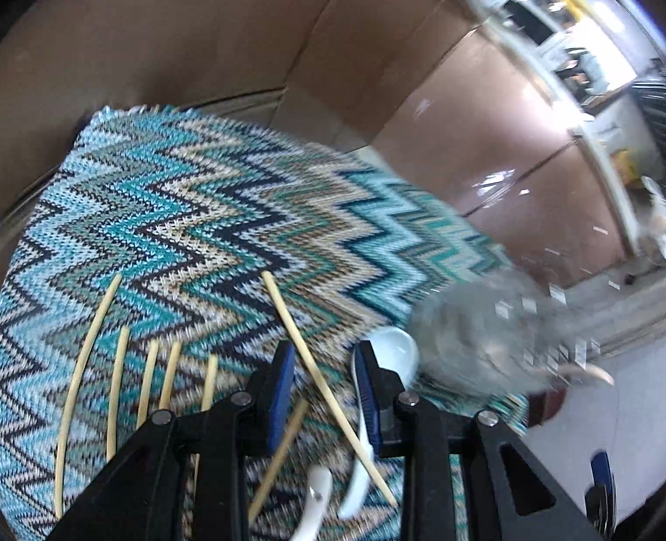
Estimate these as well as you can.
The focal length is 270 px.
Please report the distance between the lens and the slanting chopstick at pixel [311, 368].
a. 34.5 cm b. 16.6 cm
b
Compute the depth difference, pixel [452, 126] minus pixel [315, 361].
a. 55.5 cm b. 36.2 cm
a
Give me the depth of pixel [487, 417].
a. 12.2 cm b. 23.3 cm c. 3.3 cm d. 6.4 cm
d
Of pixel [294, 462] and the zigzag-patterned cloth at pixel [189, 211], which has the smaller depth?
a. pixel [294, 462] b. the zigzag-patterned cloth at pixel [189, 211]
a
So how far away from us is pixel [470, 227] in this picture?
a. 19.5 cm b. 33.1 cm
b
